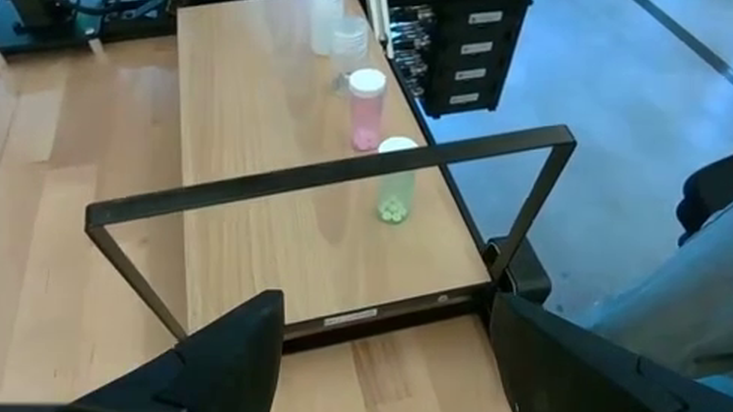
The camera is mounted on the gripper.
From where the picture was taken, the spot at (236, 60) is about 48.1 centimetres away.
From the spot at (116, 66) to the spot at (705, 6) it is 287.7 centimetres.
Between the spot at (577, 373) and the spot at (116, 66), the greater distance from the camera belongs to the spot at (116, 66).
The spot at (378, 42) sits 50.9 centimetres from the camera.
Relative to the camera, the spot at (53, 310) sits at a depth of 34.7 centimetres.
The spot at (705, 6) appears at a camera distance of 249.7 centimetres.
